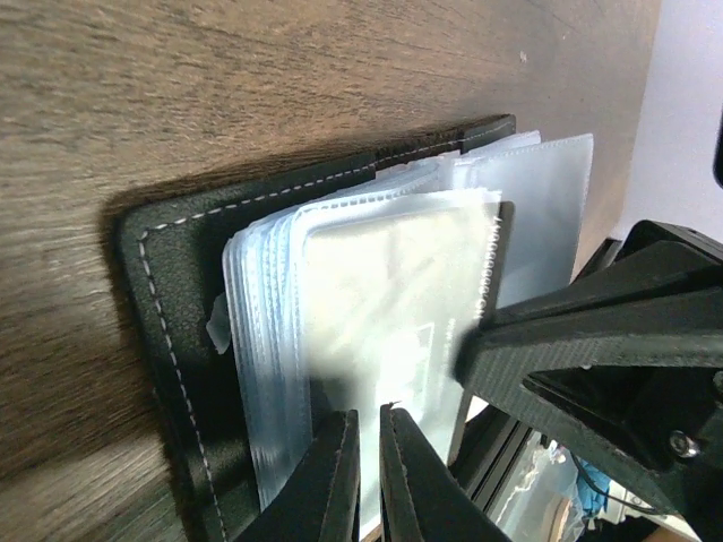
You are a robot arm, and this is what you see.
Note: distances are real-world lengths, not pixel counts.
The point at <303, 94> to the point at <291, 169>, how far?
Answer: 1.4 cm
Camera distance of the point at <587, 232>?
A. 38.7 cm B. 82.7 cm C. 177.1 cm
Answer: A
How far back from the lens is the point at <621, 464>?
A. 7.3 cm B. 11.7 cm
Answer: B
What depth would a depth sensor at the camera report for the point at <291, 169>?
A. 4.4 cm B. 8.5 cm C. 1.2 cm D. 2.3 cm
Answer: B
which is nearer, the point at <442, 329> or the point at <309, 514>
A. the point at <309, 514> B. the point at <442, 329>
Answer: A
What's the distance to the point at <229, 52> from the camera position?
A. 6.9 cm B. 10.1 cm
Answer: A
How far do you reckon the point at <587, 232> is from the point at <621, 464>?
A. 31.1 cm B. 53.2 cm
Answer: A
